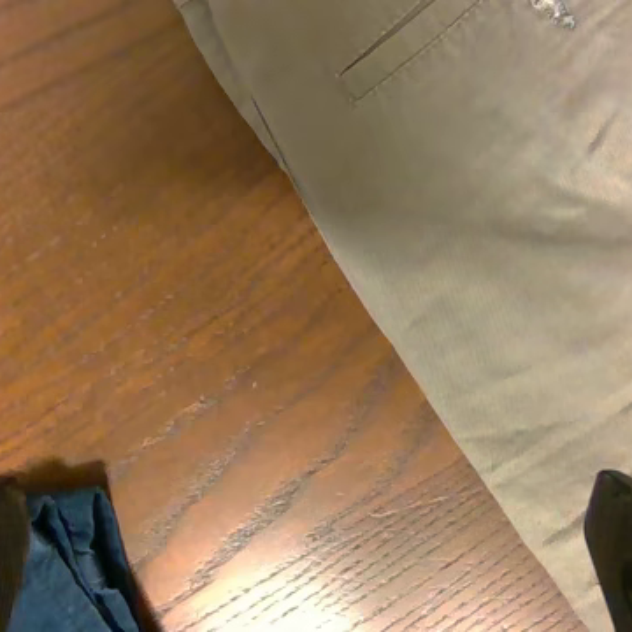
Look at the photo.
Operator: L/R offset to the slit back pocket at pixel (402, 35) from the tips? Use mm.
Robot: 33 mm right
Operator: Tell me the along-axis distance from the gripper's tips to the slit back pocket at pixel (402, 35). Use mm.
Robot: 139 mm
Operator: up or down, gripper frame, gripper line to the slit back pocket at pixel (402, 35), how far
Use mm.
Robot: 77 mm up
